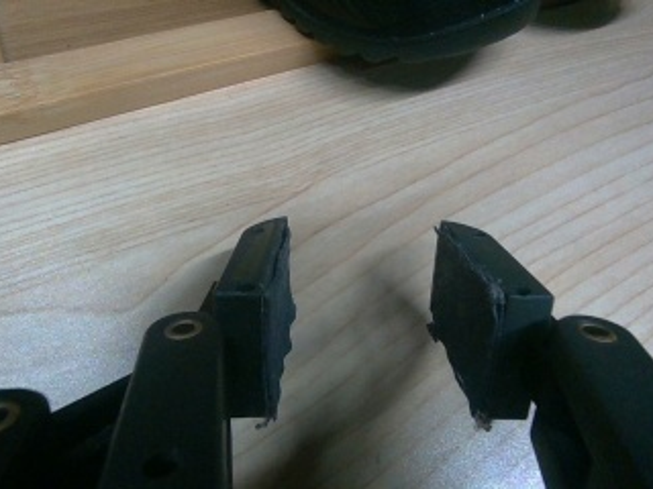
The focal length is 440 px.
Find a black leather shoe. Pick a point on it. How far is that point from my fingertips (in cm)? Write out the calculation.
Where the fingertips would meet: at (360, 274), depth ≈ 11.4 cm
Black leather shoe: at (378, 29), depth ≈ 12.9 cm
Forward = object depth − fingertip depth = 12.9 − 11.4 = 1.5 cm
Right of the fingertips ≈ 0.7 cm
Down from the fingertips ≈ -7.0 cm
Distance = √(forward² + right² + down²) = √(1.5² + 0.7² + (-7.0)²) = 7.2 cm
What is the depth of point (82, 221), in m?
0.115
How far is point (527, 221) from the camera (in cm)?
13.3
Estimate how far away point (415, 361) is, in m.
0.107
